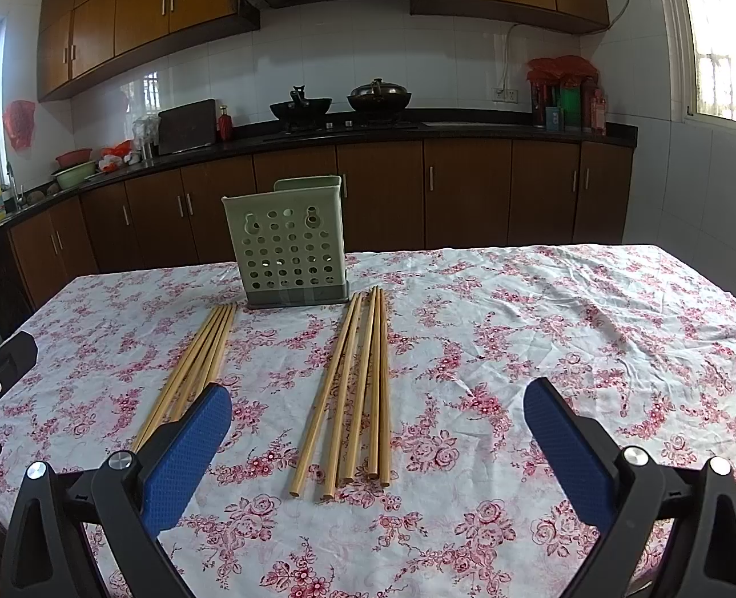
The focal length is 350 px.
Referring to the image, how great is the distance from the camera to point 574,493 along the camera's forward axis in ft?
0.23

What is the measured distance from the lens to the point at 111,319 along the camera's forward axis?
1.349 ft

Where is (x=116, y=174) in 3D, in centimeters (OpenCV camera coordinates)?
(-140.5, -66.8, 149.6)

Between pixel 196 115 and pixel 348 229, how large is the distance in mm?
1250

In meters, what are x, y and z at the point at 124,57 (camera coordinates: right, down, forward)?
(-1.455, -1.387, 1.324)

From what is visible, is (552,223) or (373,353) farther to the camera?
(552,223)

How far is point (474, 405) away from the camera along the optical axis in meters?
0.27

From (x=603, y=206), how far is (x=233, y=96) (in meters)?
2.19

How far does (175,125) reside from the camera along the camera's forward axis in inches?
69.13

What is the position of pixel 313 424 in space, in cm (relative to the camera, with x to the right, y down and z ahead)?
(-4.2, 9.6, 25.7)

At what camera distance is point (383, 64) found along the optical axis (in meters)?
1.69

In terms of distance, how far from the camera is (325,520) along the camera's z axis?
18.9cm

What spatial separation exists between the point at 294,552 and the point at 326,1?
7.499ft

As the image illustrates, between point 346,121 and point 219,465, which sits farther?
point 346,121

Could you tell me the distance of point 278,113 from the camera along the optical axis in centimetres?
152.1

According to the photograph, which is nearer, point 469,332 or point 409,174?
point 469,332

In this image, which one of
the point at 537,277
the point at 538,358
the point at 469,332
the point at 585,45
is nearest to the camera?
the point at 538,358

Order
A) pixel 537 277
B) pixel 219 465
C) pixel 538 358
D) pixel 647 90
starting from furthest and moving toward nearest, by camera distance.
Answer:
pixel 647 90
pixel 537 277
pixel 538 358
pixel 219 465

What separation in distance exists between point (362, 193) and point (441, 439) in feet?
4.56

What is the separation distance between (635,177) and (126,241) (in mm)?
2777

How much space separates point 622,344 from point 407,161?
51.79 inches

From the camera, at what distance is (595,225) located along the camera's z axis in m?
1.56

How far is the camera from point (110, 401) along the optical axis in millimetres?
274
